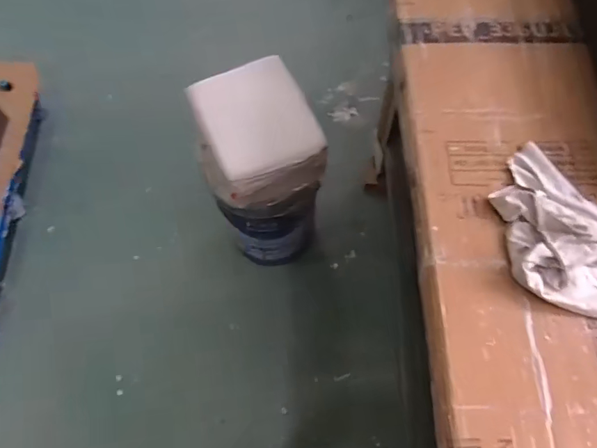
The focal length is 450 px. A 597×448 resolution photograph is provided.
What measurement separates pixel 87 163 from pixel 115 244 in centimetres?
30.9

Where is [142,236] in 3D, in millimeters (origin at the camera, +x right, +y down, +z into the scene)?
(-617, 57, 1782)

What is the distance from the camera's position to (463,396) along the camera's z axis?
1.678 ft

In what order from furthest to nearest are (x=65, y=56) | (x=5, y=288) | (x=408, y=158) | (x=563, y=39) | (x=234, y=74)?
(x=65, y=56) → (x=5, y=288) → (x=234, y=74) → (x=563, y=39) → (x=408, y=158)

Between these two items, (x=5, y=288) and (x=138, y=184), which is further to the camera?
(x=138, y=184)

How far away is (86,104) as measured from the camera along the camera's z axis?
1.700 m

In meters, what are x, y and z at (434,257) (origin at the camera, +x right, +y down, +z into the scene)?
(0.179, 0.045, 0.587)

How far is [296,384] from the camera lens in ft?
3.907

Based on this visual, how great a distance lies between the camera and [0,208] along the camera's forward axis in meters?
1.236

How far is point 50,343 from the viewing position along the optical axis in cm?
140.4

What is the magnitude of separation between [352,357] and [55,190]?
3.688 ft

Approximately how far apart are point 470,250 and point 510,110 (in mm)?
248

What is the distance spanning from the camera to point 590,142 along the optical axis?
2.192 feet

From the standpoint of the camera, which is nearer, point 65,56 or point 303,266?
point 303,266

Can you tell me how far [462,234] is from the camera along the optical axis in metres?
0.602

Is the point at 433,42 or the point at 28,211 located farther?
the point at 28,211

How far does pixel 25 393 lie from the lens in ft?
4.218

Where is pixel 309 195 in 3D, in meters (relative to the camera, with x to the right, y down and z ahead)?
(0.028, -0.068, 1.162)

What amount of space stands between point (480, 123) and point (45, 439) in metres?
1.436

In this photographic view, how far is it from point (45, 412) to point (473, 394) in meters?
1.326

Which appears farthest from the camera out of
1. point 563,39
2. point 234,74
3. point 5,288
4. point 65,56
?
point 65,56

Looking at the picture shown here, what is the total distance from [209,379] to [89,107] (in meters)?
1.120

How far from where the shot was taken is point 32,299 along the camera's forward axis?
1365 millimetres
